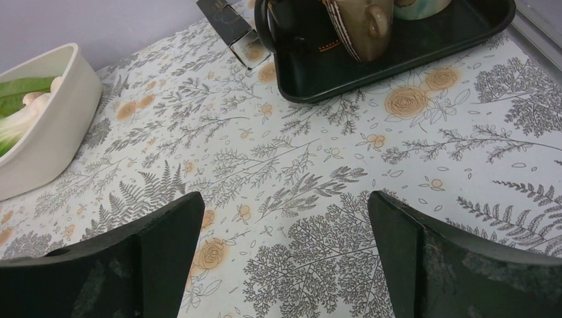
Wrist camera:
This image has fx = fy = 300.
- the black mug at column 284, row 14 distance from viewpoint: 34.5 centimeters.
- the tray at column 432, row 49 distance from viewpoint: 30.9 centimeters.
- the striped mug at column 356, row 20 distance from viewpoint: 28.0 centimeters.
- the spot at column 478, row 170 distance from viewpoint: 22.8 centimeters.
- the spot at column 402, row 250 distance from viewpoint: 10.6 centimeters.
